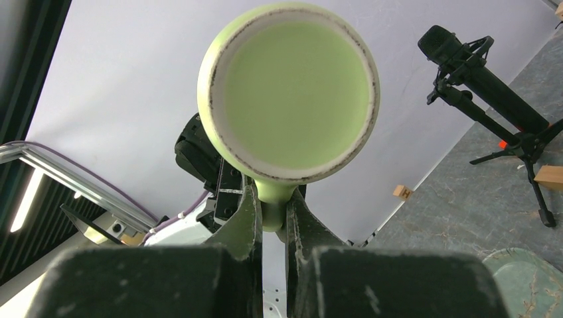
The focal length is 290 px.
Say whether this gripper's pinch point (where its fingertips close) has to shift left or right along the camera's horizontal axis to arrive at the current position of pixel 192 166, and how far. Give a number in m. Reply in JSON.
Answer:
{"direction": "left", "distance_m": 0.096}

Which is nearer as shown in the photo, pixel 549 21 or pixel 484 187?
pixel 484 187

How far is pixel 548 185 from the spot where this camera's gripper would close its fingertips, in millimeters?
429

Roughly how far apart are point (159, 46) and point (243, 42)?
2.317ft

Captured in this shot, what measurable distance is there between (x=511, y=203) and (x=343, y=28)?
1.598 feet

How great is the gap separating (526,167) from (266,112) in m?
0.480

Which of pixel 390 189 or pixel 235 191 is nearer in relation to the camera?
pixel 235 191

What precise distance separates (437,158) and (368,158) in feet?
0.551

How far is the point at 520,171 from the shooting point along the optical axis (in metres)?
0.445

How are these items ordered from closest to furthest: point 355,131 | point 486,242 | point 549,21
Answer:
1. point 355,131
2. point 486,242
3. point 549,21

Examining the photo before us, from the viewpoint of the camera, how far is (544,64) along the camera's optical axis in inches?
20.88

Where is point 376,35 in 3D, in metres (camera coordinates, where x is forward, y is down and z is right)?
(0.643, -0.281, 0.218)

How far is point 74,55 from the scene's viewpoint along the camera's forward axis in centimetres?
70.8

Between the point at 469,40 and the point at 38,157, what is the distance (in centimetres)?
113.4

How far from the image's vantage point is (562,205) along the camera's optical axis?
0.365 metres

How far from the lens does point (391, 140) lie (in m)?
0.713

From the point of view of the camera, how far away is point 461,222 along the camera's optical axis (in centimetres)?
49.1

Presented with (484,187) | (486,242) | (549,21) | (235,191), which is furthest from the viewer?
(549,21)

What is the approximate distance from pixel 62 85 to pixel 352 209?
83.2 cm

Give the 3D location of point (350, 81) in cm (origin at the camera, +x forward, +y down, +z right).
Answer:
(8.9, -2.5, 2.2)

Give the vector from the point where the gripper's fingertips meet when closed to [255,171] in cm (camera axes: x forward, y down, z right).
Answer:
(-5.7, -1.3, -0.6)

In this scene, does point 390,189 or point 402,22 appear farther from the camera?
point 390,189

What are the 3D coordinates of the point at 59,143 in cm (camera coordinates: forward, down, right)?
(79.4, -4.6, -61.6)

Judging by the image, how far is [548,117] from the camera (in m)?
0.457

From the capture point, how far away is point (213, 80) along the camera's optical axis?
85mm

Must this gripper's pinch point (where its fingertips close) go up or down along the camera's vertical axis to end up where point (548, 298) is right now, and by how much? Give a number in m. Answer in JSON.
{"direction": "down", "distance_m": 0.137}

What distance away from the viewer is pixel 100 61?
708mm
